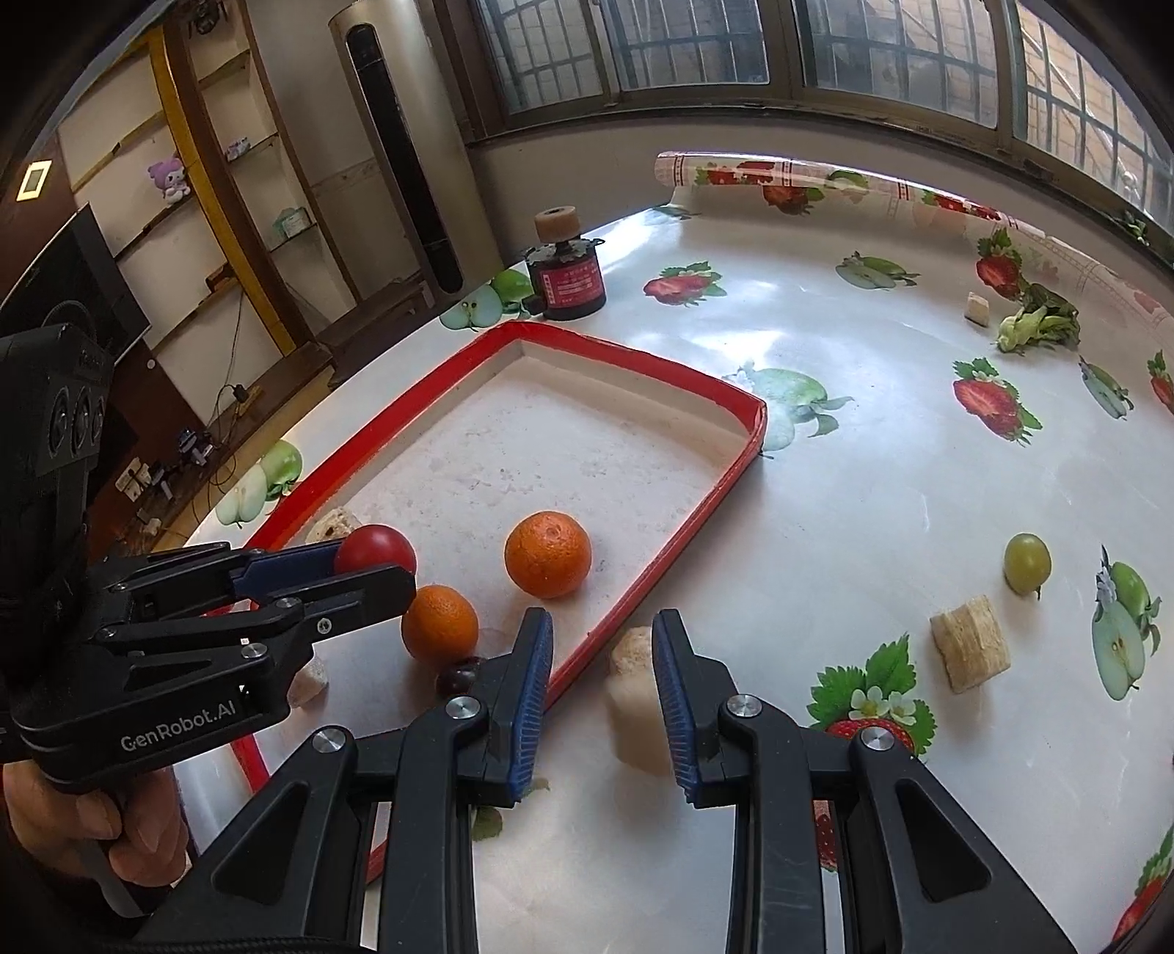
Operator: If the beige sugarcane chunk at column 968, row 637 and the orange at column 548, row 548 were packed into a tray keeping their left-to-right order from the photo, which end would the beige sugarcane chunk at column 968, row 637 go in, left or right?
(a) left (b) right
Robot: (b) right
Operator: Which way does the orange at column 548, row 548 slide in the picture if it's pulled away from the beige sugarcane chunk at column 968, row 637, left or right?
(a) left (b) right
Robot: (a) left
